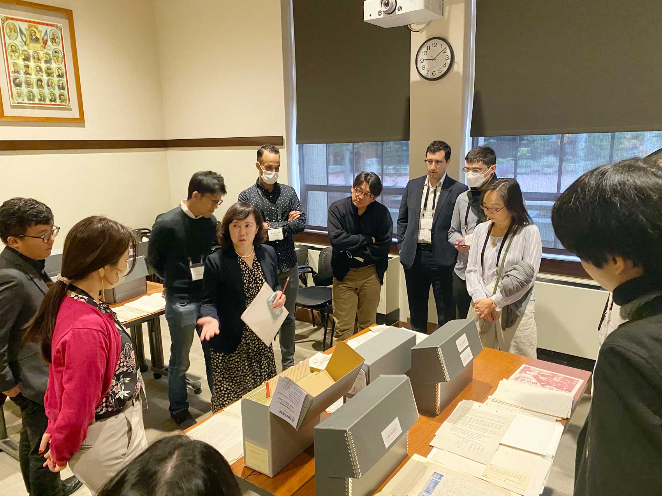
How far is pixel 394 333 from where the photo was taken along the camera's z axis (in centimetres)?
186

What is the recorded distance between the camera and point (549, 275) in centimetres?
341

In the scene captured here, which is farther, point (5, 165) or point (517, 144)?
point (5, 165)

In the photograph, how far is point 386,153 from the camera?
14.0 feet

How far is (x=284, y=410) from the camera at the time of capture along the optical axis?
1295mm

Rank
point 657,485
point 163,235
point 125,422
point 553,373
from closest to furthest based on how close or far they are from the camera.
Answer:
point 657,485 < point 125,422 < point 553,373 < point 163,235

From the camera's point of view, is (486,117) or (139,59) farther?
(139,59)

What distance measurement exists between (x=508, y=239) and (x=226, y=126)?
361 cm

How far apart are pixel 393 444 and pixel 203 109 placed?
4.72 m

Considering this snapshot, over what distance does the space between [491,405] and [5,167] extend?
4674mm

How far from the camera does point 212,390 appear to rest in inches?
92.2

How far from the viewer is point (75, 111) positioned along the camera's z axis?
4719mm

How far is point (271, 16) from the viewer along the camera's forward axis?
4391mm

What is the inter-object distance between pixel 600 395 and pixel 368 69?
147 inches

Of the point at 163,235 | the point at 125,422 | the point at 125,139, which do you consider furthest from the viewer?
the point at 125,139

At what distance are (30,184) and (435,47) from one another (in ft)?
13.1

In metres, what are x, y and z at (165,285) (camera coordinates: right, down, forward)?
(-0.95, 0.22, 2.59)

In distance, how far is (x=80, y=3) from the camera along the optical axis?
4617 mm

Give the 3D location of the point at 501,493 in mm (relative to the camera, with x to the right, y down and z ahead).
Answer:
(473, 681, 1245)

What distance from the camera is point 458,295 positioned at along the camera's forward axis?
3.27 meters

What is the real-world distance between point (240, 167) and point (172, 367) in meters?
2.74

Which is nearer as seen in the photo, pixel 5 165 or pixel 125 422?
pixel 125 422

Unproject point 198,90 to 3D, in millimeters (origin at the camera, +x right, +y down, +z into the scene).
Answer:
(-1508, -1795, 5129)
